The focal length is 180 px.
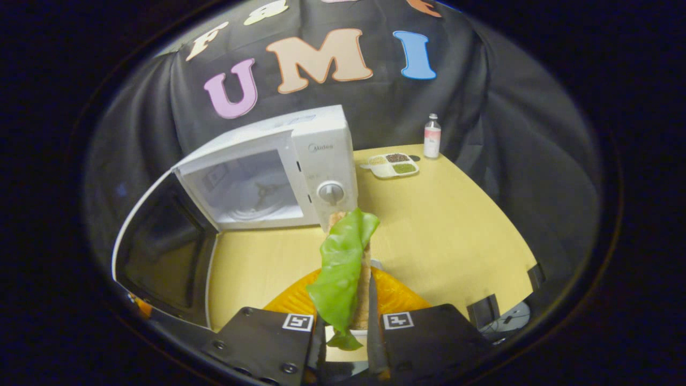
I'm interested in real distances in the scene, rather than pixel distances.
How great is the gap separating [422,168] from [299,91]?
1.824 feet

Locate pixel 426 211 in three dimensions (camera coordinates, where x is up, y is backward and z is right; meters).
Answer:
(-0.039, -0.387, 0.199)

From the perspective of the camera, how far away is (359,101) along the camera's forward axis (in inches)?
22.38

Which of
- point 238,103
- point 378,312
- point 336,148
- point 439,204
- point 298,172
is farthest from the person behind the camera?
point 238,103

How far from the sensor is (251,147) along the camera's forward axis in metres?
0.250

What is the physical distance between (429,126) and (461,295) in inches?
22.47

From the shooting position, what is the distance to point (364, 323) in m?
0.070

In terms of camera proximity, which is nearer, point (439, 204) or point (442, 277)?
point (442, 277)

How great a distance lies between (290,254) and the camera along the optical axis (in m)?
0.345

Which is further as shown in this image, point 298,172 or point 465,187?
point 465,187

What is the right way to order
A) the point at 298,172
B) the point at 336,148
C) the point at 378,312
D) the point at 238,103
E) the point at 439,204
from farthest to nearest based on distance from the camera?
the point at 238,103 > the point at 439,204 > the point at 298,172 > the point at 336,148 > the point at 378,312

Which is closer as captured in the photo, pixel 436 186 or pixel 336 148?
pixel 336 148

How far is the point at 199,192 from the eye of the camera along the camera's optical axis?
1.021 ft

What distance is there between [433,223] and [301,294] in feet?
1.150

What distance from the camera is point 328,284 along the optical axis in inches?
3.44

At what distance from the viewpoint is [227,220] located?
390 mm

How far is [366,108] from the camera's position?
59.0cm

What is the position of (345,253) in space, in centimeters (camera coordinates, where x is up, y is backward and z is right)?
(-4.3, -11.1, 0.1)

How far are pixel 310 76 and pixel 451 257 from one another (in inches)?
29.91

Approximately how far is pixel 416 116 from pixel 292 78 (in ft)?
1.739

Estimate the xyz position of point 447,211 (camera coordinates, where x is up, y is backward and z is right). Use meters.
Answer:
(-0.040, -0.374, 0.255)

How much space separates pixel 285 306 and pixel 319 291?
2.4 cm

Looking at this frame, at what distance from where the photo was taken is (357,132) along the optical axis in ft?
2.159
